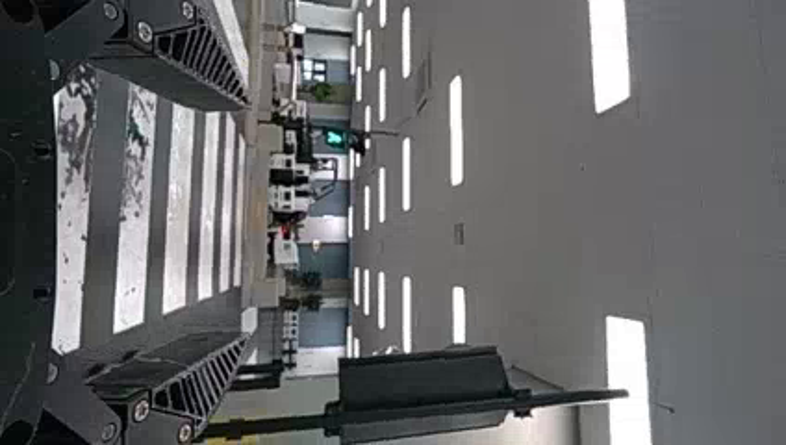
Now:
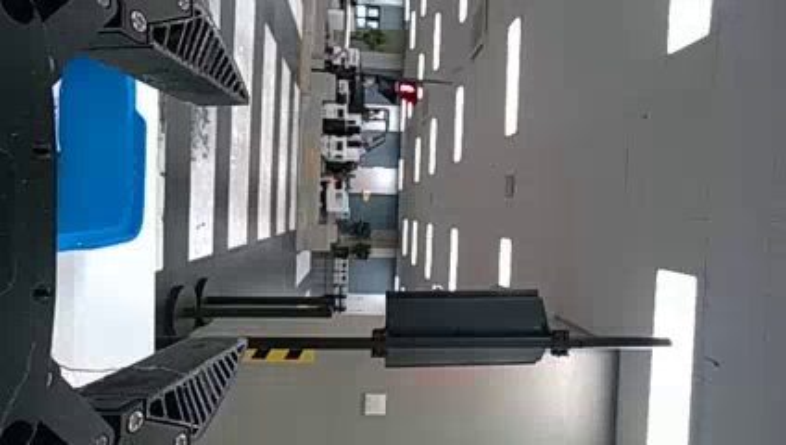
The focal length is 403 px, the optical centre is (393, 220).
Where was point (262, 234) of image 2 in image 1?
[203, 294]
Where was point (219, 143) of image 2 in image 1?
[154, 200]
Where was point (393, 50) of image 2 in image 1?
[341, 102]
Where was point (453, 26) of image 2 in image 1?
[397, 81]
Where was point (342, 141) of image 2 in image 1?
[289, 191]
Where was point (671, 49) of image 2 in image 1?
[599, 108]
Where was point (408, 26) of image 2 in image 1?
[354, 80]
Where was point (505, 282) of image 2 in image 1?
[460, 330]
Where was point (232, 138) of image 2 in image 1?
[170, 193]
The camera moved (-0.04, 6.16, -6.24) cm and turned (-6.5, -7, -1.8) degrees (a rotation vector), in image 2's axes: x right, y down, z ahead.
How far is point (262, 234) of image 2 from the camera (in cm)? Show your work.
Same point in image 1: (203, 294)
Lens distortion: small
With the camera's turn undone = (203, 294) rotated by (6.5, 7, 1.8) degrees = (261, 240)
Shift in y = 240 − 234 = 6 px, too small to triangulate
Depth by eye ≈ 412.6 cm
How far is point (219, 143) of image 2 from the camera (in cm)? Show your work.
Same point in image 1: (154, 200)
Lens distortion: small
With the camera's turn undone = (154, 200) rotated by (6.5, 7, 1.8) degrees = (215, 150)
Shift in y = 150 − 143 = 7 px, too small to triangulate
Depth by eye ≈ 284.6 cm
